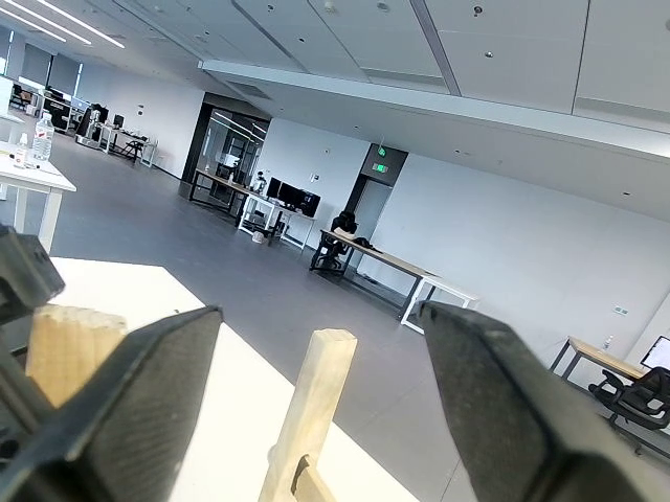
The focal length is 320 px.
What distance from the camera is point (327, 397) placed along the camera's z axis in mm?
213

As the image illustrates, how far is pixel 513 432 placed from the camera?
0.197 feet

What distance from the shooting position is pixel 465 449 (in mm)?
76

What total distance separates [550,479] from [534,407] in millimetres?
12

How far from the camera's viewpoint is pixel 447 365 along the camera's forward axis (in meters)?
0.083

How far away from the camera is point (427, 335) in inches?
3.81

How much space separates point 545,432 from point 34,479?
0.080 m

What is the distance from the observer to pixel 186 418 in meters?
0.076

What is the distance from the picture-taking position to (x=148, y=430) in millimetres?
61

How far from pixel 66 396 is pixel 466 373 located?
174mm

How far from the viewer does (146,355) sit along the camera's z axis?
63 millimetres

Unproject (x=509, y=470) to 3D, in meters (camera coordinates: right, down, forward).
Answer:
(0.035, 0.037, 0.062)

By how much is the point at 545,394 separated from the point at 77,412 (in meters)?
0.082

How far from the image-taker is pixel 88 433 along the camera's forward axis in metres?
0.049

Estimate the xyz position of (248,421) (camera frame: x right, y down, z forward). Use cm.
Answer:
(-11.1, 19.8, 43.7)

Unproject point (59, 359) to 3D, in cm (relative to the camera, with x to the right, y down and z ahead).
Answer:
(-12.5, 3.8, 14.6)
